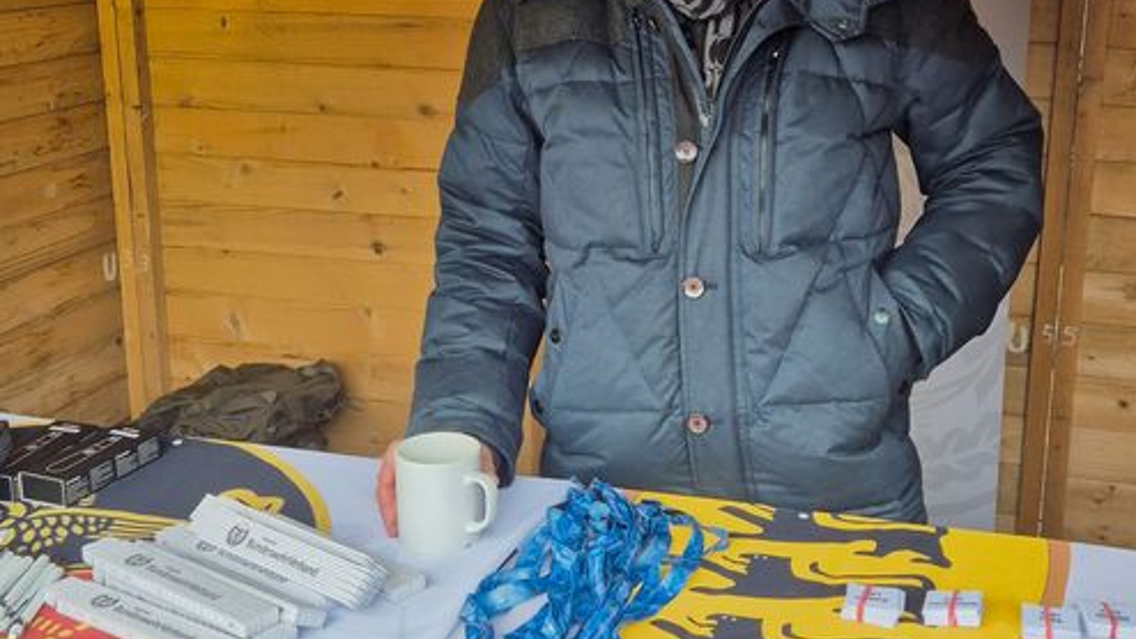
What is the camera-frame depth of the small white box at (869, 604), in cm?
97.8
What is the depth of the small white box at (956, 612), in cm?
96.5
